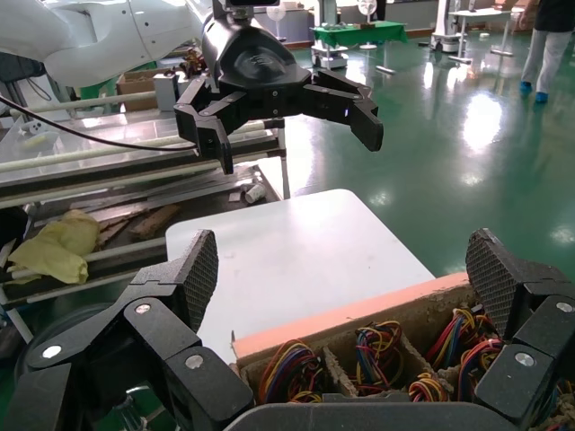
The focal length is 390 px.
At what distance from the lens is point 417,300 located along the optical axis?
18.58 inches

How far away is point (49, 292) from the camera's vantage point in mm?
1303

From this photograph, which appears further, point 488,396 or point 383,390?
point 383,390

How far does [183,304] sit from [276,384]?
324 mm

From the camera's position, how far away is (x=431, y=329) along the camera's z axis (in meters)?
0.480

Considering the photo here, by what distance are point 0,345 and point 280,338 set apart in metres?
1.723

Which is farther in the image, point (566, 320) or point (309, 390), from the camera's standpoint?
point (309, 390)

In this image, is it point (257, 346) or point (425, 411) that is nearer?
point (425, 411)

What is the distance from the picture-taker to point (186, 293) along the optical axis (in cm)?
11.6

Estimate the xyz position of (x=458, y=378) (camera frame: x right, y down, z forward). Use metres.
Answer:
(0.180, 0.172, 0.397)

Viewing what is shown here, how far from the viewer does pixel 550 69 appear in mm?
3527

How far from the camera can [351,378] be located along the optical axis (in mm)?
436

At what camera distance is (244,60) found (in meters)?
0.344

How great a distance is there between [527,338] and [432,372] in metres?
0.368

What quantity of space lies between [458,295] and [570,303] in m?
0.430

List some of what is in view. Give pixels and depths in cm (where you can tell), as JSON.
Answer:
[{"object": "white table", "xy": [290, 251]}, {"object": "yellow cloth", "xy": [57, 248]}, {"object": "box", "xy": [353, 314], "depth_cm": 45.4}]

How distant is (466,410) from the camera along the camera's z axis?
0.204 feet

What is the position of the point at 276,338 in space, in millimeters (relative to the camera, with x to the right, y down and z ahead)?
(-12, 136, 430)
